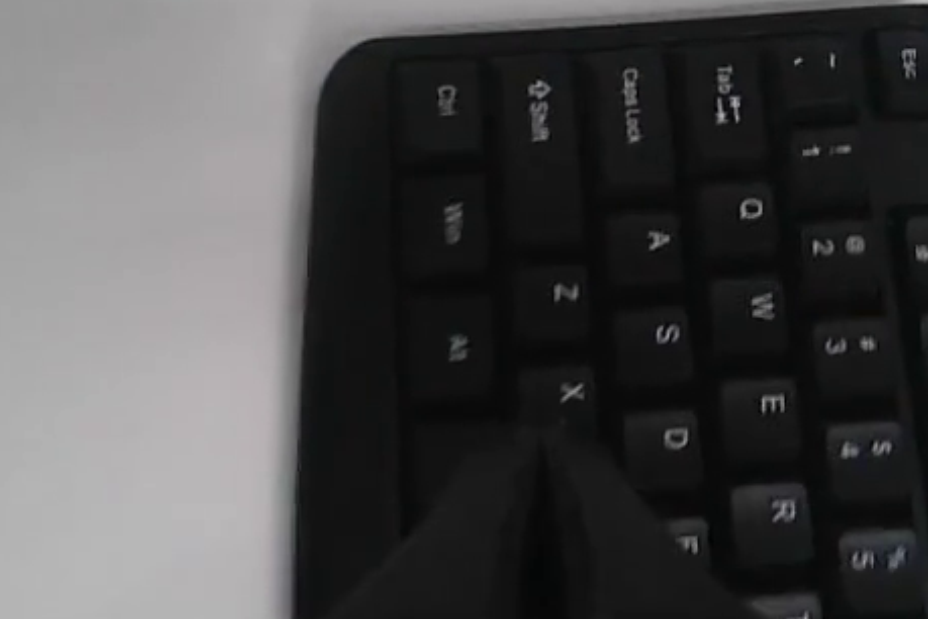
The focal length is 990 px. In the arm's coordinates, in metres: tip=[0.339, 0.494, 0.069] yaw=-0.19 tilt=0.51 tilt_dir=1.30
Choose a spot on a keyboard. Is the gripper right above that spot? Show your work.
Keyboard: pixel (718, 247)
Spot straight below the gripper: (505, 495)
Gap right in the picture: about 0.040 m
Gap up in the picture: about 0.048 m
Picture right, in the arm's axes = (cos(yaw), sin(yaw)) = (cos(-0.19), sin(-0.19)) = (0.982, -0.189)
Picture up, in the arm's axes = (-sin(yaw), cos(yaw)) = (0.189, 0.982)
Move = gap right * picture right + gap up * picture up = 0.040 * (0.982, -0.189) + 0.048 * (0.189, 0.982) = (0.048, 0.040) m
Goal = tip + move = (0.339, 0.494) + (0.048, 0.040) = (0.387, 0.534) m
Distance to move = sqrt(0.048^2 + 0.040^2) = 0.062 m
Lined up (within 0.02 m)? 0.062 >= 0.02, so no
